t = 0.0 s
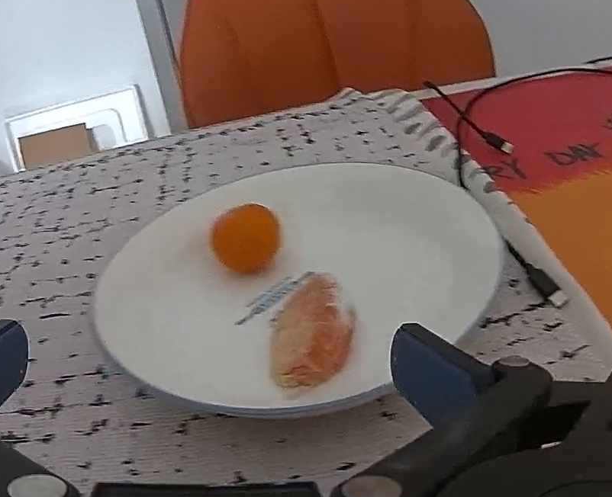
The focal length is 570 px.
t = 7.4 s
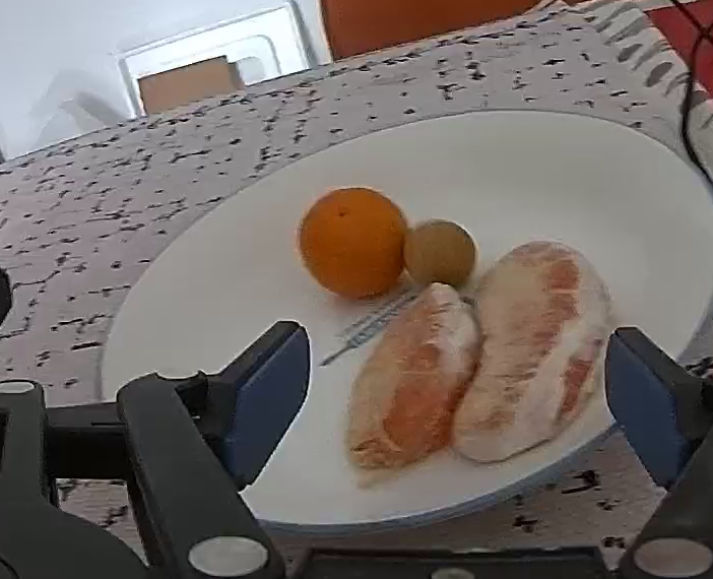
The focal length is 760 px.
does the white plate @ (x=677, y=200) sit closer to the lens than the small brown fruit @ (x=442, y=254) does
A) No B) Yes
B
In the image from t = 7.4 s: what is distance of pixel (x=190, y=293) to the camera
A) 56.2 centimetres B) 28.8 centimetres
B
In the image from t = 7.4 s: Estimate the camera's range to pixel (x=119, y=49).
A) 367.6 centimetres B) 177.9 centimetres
B
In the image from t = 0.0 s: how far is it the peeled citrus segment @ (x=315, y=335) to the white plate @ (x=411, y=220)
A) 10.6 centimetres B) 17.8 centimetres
A
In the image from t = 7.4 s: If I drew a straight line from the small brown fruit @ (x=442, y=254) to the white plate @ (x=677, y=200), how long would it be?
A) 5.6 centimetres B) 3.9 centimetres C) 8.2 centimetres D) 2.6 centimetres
C
